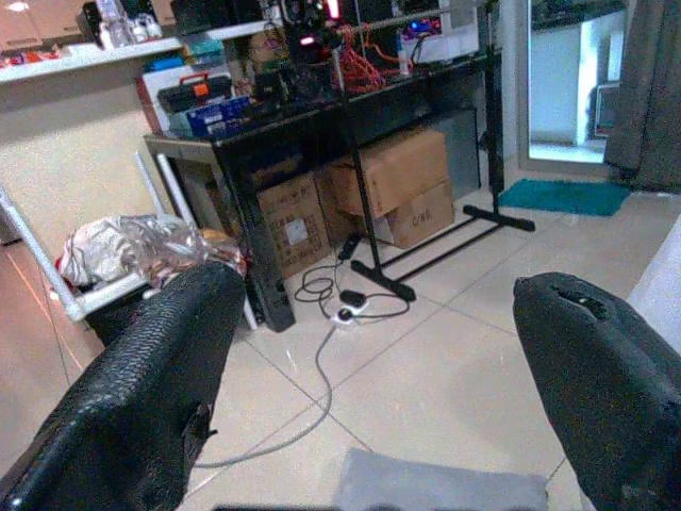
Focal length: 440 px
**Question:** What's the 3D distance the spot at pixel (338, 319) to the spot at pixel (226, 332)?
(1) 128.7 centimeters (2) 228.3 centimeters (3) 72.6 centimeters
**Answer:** (1)

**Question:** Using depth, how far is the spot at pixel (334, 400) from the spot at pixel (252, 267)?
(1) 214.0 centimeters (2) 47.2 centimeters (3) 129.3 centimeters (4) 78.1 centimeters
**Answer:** (2)

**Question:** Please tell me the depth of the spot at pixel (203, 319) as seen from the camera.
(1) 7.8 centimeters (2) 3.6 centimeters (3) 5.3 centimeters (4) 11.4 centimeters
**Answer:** (1)

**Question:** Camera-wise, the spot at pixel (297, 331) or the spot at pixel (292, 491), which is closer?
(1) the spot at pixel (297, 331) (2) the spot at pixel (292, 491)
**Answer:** (2)

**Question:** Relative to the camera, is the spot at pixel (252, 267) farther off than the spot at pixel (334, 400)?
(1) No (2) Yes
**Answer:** (2)

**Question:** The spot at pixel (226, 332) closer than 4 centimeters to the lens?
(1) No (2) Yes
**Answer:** (1)

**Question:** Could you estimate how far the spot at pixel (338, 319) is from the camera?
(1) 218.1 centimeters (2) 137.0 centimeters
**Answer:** (2)

